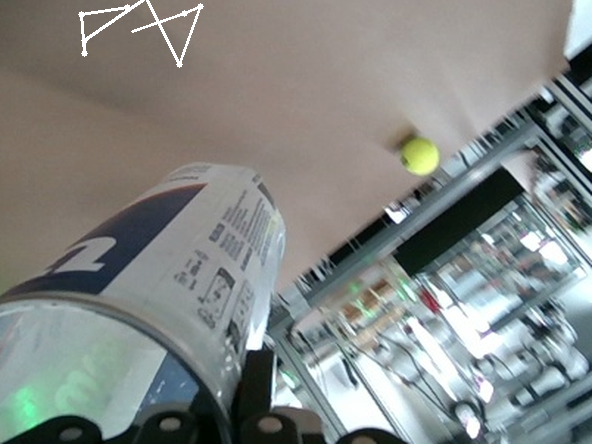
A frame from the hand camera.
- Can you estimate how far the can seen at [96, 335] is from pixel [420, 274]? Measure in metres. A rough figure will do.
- 1.98 m or so.
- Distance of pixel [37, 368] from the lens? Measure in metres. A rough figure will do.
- About 0.18 m.
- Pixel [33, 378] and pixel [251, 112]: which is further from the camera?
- pixel [251, 112]
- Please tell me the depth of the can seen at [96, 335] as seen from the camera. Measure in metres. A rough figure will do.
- The can seen at [96, 335] sits about 0.19 m away.
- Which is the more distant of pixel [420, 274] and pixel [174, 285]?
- Farther: pixel [420, 274]
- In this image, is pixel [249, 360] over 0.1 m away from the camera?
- Yep.
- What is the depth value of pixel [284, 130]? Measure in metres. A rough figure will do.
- I'd estimate 0.70 m.
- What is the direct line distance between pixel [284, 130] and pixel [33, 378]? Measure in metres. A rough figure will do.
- Best guess: 0.55 m.
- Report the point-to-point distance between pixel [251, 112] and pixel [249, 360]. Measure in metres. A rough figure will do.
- Approximately 0.48 m.
